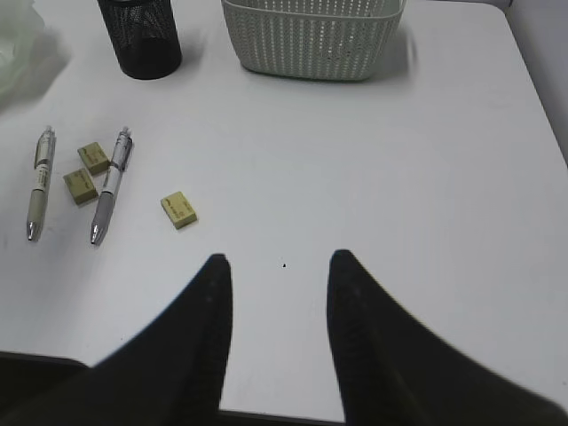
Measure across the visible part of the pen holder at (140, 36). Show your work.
Physical size ~ 7.3 cm
Edges: (112, 43), (176, 29)
Size in pixels = sqrt((176 - 112)**2 + (43 - 29)**2) = 66 px
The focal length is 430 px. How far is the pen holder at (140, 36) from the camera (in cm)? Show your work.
Distance from the camera = focal length * physical size / size in pixels = 430 * 7.3 / 66 = 47.6 cm
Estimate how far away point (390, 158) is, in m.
0.444
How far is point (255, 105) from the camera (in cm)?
49.1
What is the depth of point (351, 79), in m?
0.514
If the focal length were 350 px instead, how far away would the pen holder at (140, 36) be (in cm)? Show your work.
Distance from the camera = focal length * physical size / size in pixels = 350 * 7.3 / 66 = 38.7 cm
